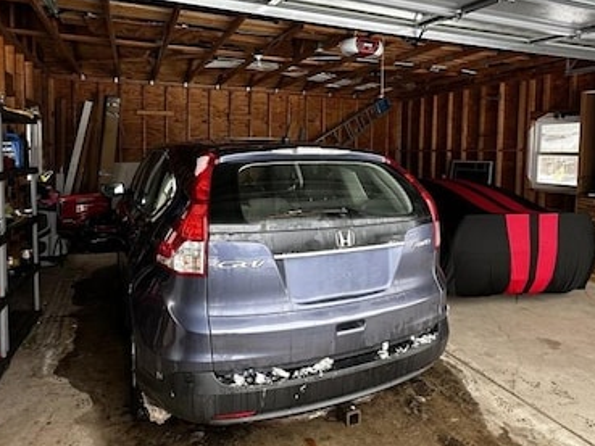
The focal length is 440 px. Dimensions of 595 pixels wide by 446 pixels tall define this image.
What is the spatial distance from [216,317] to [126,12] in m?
3.50

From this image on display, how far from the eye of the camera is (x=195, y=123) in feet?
27.9

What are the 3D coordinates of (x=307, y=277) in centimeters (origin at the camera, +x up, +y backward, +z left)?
(-22, -187, -4)

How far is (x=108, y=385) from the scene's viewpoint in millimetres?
2700

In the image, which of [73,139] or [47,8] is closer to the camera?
[47,8]

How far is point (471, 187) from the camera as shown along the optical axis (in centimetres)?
473

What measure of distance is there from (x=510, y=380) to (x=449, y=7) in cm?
274

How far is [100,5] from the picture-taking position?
3.75 m

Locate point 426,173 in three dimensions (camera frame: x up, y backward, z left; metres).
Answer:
(1.08, -9.04, -2.65)

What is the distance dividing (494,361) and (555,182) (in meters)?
4.15

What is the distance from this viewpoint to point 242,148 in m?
2.03

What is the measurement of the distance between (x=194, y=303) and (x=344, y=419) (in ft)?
3.78

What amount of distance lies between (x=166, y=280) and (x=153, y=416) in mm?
822

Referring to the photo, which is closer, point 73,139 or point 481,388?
point 481,388

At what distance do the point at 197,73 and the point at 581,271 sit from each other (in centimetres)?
612

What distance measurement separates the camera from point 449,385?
109 inches

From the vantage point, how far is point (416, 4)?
3.27 metres

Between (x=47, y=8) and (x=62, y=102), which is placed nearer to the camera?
(x=47, y=8)

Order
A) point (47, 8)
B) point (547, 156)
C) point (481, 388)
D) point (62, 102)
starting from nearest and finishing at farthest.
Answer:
point (481, 388)
point (47, 8)
point (547, 156)
point (62, 102)

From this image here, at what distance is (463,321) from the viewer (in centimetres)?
385

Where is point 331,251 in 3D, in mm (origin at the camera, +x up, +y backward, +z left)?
(-113, -1907, -142)

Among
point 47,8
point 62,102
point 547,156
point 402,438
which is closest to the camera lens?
point 402,438

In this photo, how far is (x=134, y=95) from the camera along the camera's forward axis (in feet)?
26.3
